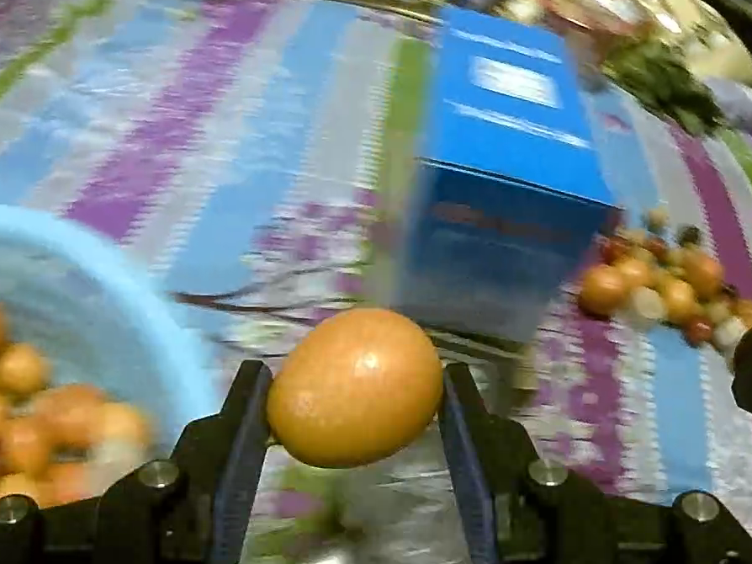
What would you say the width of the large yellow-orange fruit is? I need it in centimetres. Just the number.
3.9

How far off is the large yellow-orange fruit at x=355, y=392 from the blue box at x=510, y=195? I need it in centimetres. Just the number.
11.9

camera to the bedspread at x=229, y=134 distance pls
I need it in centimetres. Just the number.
47.1

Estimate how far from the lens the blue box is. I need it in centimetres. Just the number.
19.2

